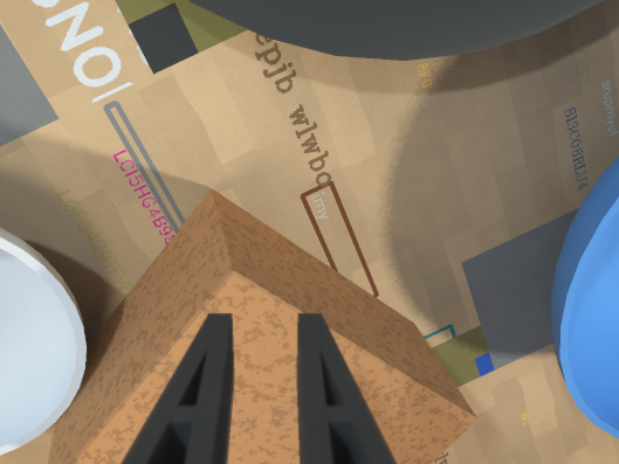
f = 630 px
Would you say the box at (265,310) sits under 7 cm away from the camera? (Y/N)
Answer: N
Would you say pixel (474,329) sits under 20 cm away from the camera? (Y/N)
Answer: N
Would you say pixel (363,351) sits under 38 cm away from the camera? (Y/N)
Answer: Y
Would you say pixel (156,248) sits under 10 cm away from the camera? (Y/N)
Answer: N
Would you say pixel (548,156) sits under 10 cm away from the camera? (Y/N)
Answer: N
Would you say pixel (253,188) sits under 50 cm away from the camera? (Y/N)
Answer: Y
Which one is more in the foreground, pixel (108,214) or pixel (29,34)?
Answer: Pixel (29,34)
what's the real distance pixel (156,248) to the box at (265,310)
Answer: Approx. 6.4 cm
